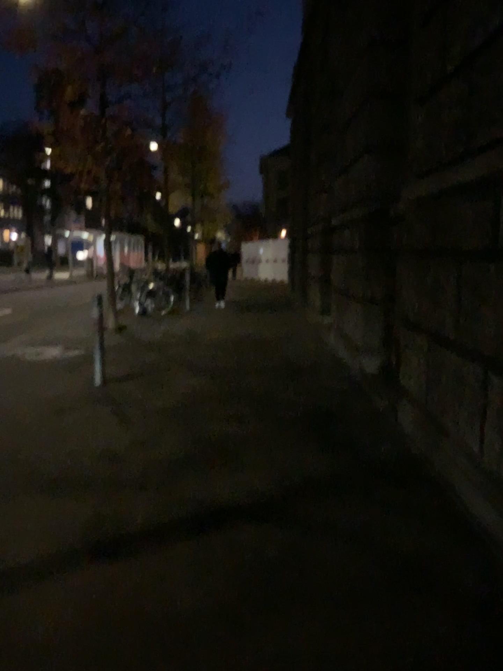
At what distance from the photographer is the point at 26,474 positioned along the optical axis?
11.2 ft

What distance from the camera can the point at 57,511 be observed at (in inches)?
114

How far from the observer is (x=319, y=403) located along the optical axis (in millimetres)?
4840

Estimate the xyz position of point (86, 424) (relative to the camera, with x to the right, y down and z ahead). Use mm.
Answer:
(-1270, 747, 4352)

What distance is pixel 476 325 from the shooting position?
2898 millimetres

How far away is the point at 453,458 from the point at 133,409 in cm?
269

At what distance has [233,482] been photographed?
323cm

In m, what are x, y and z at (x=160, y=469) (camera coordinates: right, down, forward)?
(-0.55, 0.86, 3.42)

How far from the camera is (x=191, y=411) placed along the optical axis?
4664 millimetres

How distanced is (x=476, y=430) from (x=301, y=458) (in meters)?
1.15

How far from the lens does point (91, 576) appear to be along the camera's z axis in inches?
90.5

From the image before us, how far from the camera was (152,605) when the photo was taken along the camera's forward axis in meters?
2.11

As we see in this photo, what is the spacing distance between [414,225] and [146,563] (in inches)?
109

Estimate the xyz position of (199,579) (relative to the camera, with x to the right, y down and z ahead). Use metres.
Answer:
(-0.21, 1.02, 2.28)

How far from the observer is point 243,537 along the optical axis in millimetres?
2619
